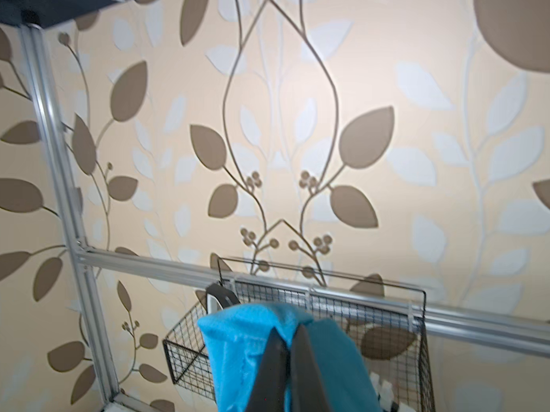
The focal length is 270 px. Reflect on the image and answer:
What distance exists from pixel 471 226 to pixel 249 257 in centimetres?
38.7

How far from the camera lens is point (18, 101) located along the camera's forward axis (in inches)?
24.21

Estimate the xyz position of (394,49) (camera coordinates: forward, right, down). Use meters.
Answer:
(0.364, 0.173, -0.211)

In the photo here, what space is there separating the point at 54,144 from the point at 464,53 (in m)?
0.86

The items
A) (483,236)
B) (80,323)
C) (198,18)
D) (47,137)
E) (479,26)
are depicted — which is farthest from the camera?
(80,323)

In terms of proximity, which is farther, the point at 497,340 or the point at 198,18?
the point at 198,18

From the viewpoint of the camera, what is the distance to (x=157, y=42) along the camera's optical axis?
50.9cm

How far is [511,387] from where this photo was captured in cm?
41.7

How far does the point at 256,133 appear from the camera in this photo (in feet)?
1.57

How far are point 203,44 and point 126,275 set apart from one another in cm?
56.5

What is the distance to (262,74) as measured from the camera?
44.6 centimetres

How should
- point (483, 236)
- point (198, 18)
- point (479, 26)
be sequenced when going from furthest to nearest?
1. point (198, 18)
2. point (483, 236)
3. point (479, 26)

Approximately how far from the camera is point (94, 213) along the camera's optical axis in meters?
0.71

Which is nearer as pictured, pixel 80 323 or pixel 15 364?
pixel 15 364

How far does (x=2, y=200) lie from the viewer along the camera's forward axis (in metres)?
0.61

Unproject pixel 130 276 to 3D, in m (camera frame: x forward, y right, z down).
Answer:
(0.708, -0.368, 0.167)

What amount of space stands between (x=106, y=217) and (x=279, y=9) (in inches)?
24.03

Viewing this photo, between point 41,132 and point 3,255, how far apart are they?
0.28 meters

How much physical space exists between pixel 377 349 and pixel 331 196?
27.7cm

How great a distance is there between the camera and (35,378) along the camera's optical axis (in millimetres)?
714

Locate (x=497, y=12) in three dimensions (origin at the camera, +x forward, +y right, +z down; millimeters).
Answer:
(311, 281, -229)

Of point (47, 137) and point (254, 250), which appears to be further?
point (47, 137)

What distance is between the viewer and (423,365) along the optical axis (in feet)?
1.42
